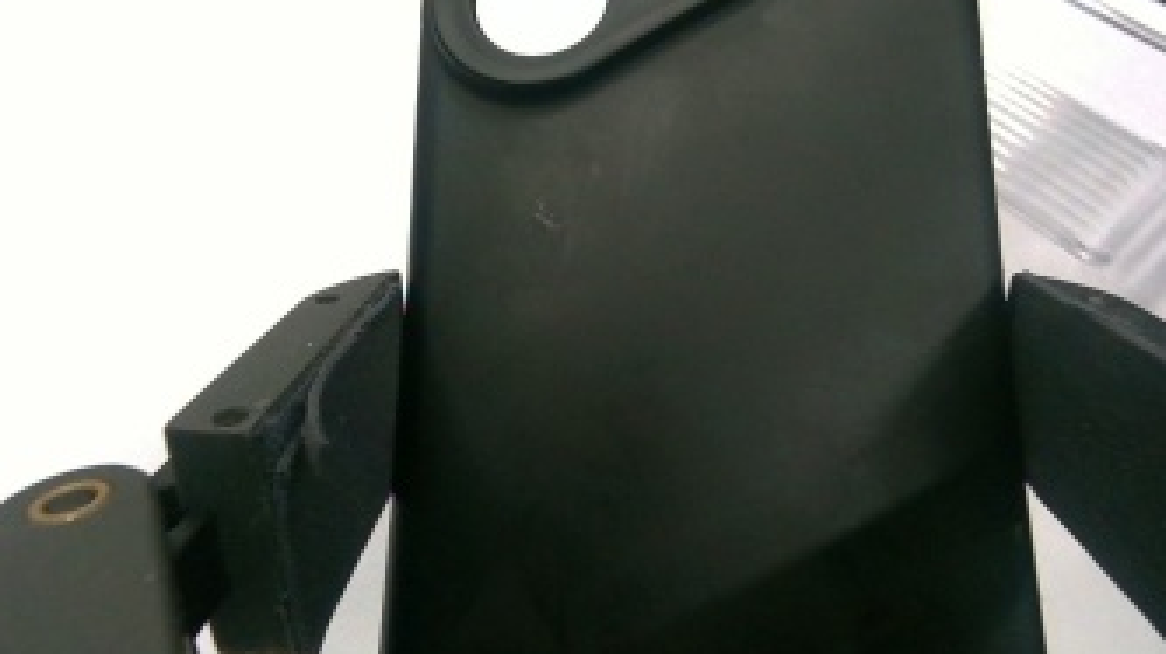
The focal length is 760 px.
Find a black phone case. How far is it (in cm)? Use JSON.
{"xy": [712, 533], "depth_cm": 8.2}
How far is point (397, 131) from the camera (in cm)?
25.2
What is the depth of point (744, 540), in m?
0.081
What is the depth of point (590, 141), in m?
0.091
